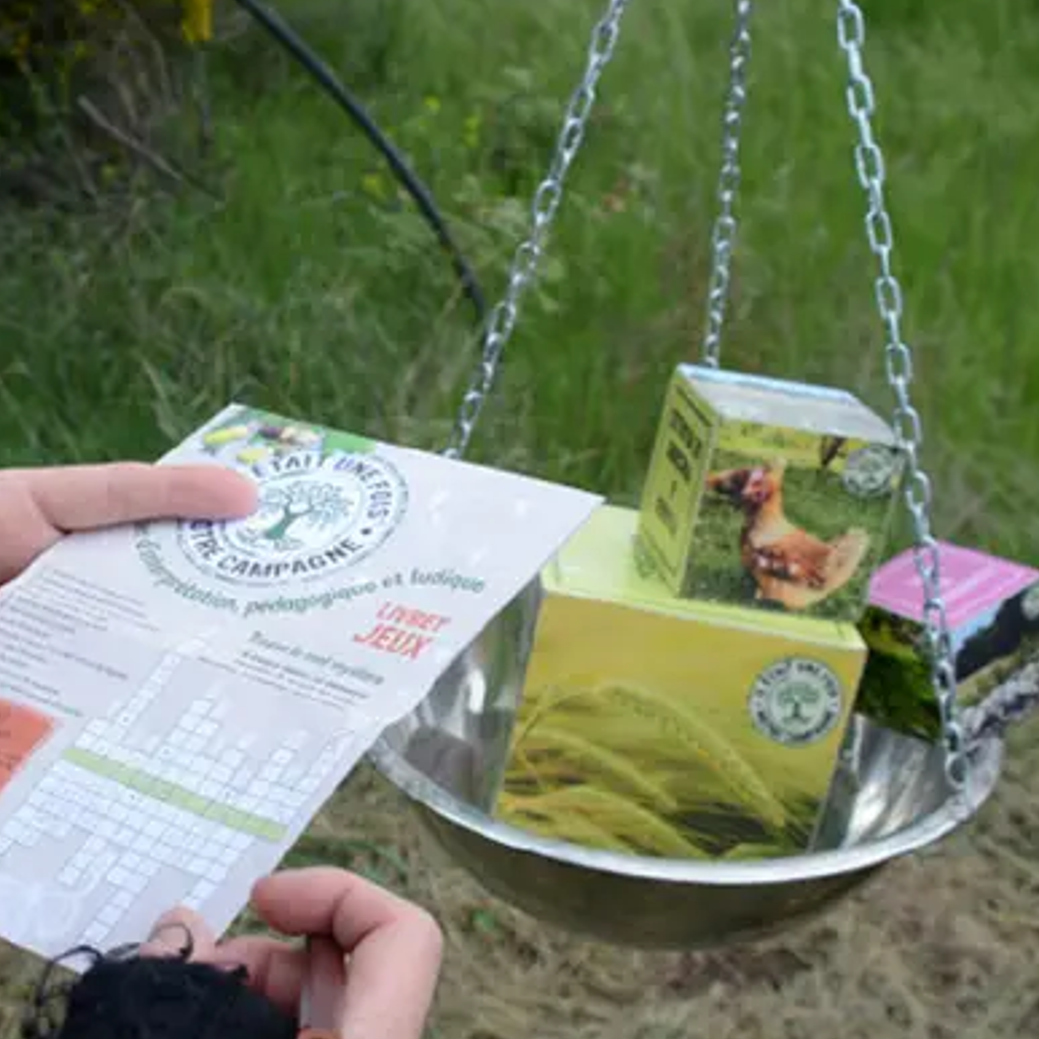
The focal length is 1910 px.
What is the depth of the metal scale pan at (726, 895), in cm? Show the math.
Endpoints: (440, 678), (941, 841)
Real span ≈ 30.6 cm
Apparent span = sqrt((941 - 440)^2 + (841 - 678)^2) = 527 px
Distance = focal length * real span / apparent span = 1910 * 30.6 / 527 = 110.9 cm
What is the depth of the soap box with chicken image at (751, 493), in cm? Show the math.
Endpoints: (645, 475), (890, 518)
Real span ≈ 15.3 cm
Apparent span = sqrt((890 - 645)^2 + (518 - 475)^2) = 249 px
Distance = focal length * real span / apparent span = 1910 * 15.3 / 249 = 117.4 cm
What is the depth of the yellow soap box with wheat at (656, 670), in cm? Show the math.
Endpoints: (629, 509), (550, 838)
Real span ≈ 21.1 cm
Apparent span = sqrt((629 - 550)^2 + (838 - 509)^2) = 338 px
Distance = focal length * real span / apparent span = 1910 * 21.1 / 338 = 119.2 cm
